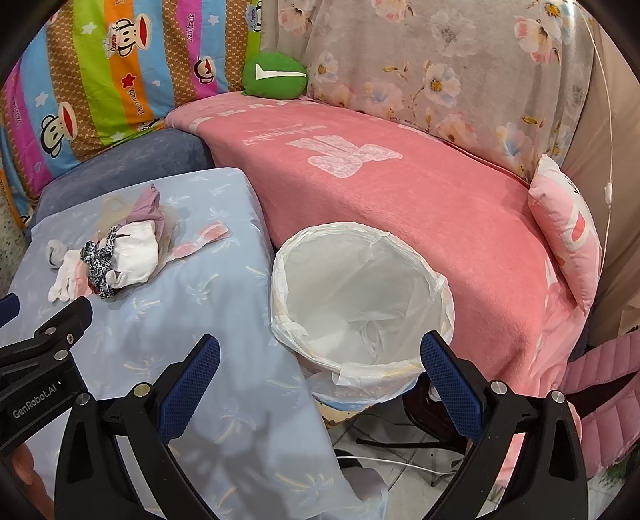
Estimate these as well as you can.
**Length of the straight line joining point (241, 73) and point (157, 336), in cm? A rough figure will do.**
approx. 135cm

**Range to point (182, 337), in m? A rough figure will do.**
approx. 0.25m

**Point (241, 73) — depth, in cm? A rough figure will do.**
approx. 96cm

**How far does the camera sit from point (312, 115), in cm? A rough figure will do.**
approx. 82cm

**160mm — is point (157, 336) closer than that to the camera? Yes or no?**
no

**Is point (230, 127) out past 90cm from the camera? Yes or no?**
no

